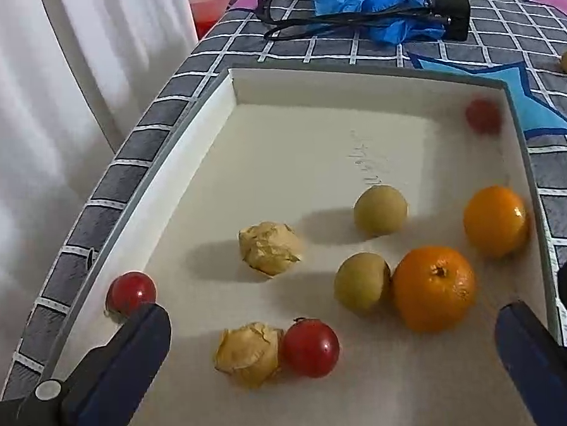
> If fog creeps into the image from the top edge, which of the wrinkled tan fruit @ (x=381, y=207) or the red tomato @ (x=311, y=347) is swallowed first?
A: the red tomato B: the wrinkled tan fruit
B
> Does the wrinkled tan fruit @ (x=381, y=207) come before or after the image centre in a right-to-left scan?
A: before B: after
A
> If a horizontal line swept down the image from its top edge, which would it touch first, the red tomato @ (x=311, y=347) or the wrinkled tan fruit @ (x=381, y=207)?
A: the red tomato B: the wrinkled tan fruit
B
